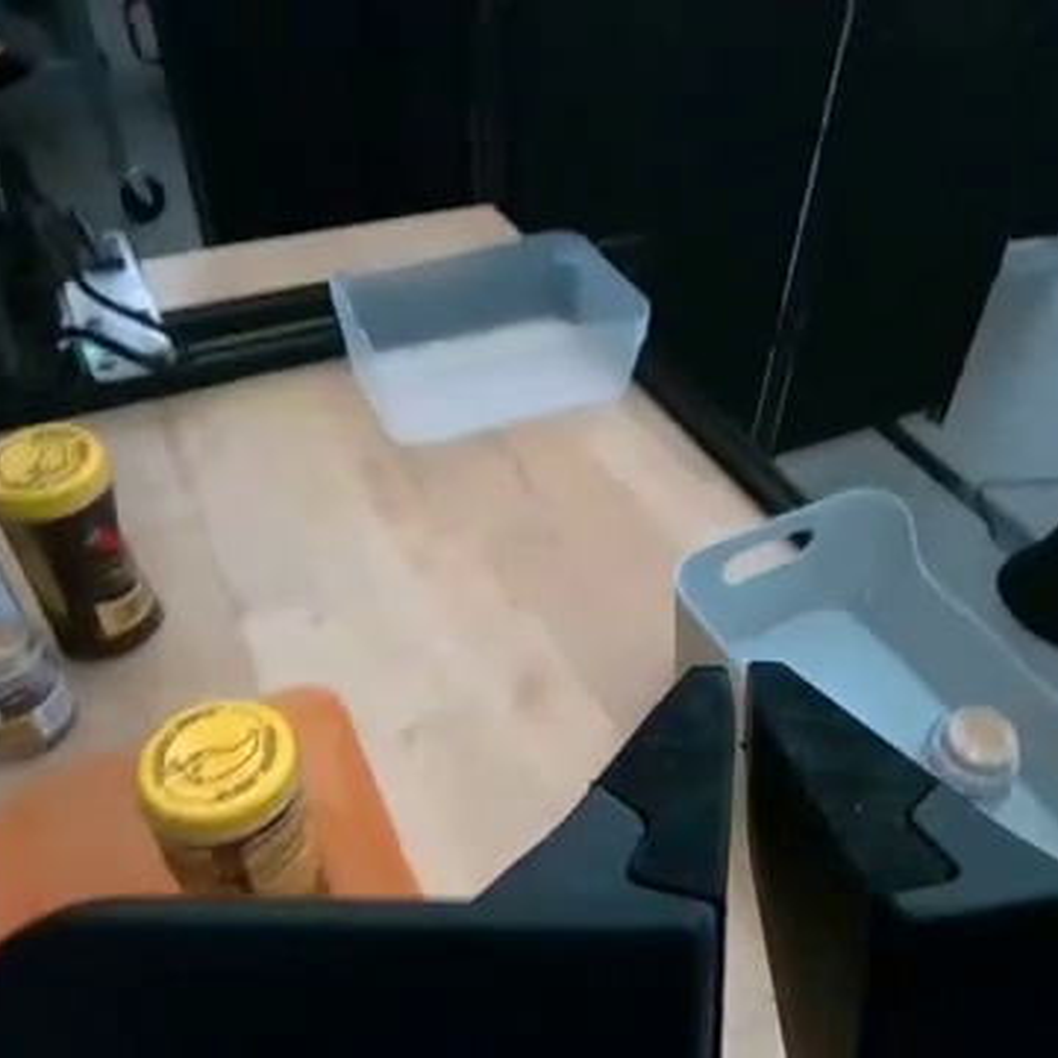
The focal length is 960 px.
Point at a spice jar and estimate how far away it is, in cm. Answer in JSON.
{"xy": [42, 465], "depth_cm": 39.8}
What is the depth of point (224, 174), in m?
1.323
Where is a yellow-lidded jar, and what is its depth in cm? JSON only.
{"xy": [218, 768], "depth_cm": 30.1}
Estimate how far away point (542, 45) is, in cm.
122.3
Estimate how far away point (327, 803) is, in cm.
36.3
